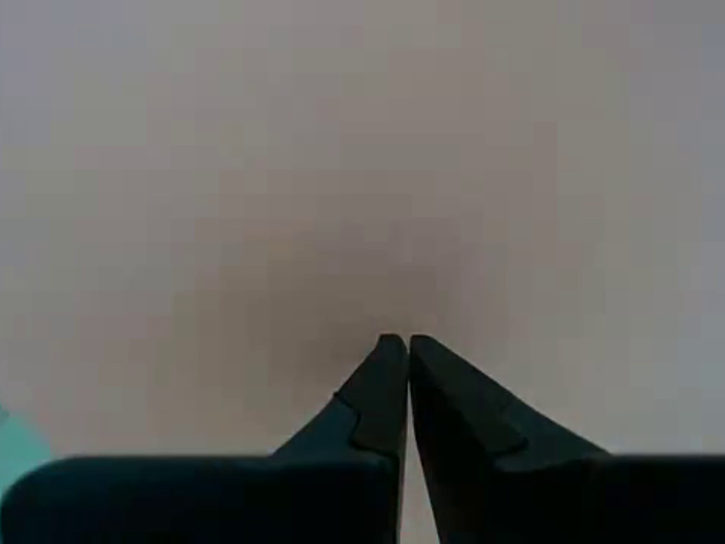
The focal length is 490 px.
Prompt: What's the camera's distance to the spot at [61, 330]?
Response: Roughly 4.5 in.

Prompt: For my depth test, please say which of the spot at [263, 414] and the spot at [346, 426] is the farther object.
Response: the spot at [263, 414]

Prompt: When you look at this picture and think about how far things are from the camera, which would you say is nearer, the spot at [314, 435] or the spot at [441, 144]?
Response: The spot at [314, 435] is the nearer one.

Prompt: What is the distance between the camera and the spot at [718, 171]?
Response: The spot at [718, 171] sits about 4.7 in away.

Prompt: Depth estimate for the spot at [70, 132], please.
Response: Close to 4.4 in.

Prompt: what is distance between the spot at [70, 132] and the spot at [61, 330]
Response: 1.8 in

